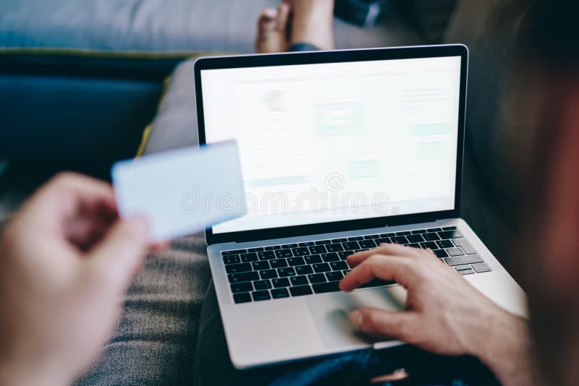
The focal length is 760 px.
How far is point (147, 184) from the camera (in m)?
0.649
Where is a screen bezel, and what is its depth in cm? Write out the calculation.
Position in the image: (335, 59)
Edge pixels: (200, 144), (463, 116)
Size in the image = sqrt((463 - 200)^2 + (144 - 116)^2) = 264 px
Real size ≈ 29.4 cm
Depth = focal length * real size / size in the image = 760 * 29.4 / 264 = 84.6 cm
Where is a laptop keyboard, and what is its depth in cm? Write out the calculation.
Position in the image: (332, 263)
Edge pixels: (228, 276), (471, 246)
Size in the image = sqrt((471 - 228)^2 + (276 - 246)^2) = 245 px
Real size ≈ 26.9 cm
Depth = focal length * real size / size in the image = 760 * 26.9 / 245 = 83.4 cm
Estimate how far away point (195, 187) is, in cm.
67.8
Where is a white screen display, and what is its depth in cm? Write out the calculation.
Position in the image: (338, 139)
Edge pixels: (208, 141), (457, 134)
Size in the image = sqrt((457 - 208)^2 + (141 - 134)^2) = 249 px
Real size ≈ 27.9 cm
Depth = focal length * real size / size in the image = 760 * 27.9 / 249 = 85.2 cm
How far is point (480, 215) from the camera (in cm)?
99.0
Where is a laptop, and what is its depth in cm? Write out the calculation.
Position in the image: (336, 189)
Edge pixels: (273, 363), (383, 50)
Size in the image = sqrt((383 - 273)^2 + (363 - 50)^2) = 332 px
Real size ≈ 36.8 cm
Depth = focal length * real size / size in the image = 760 * 36.8 / 332 = 84.2 cm
